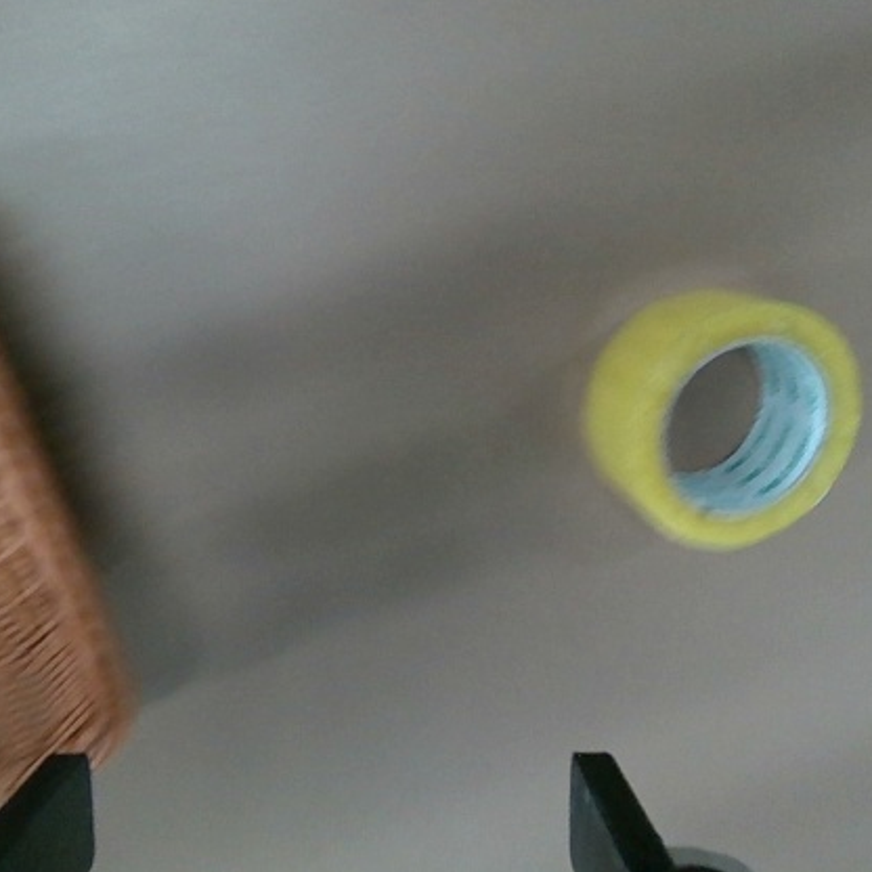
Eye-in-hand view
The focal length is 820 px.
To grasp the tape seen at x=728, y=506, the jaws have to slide right.
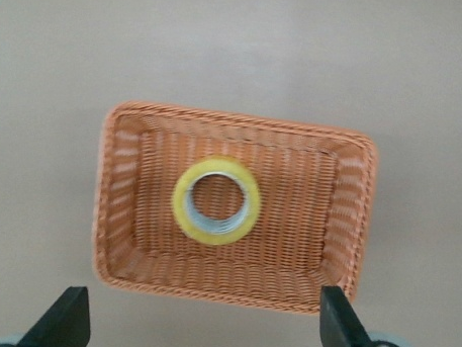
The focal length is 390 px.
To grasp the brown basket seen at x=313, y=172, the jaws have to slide right.
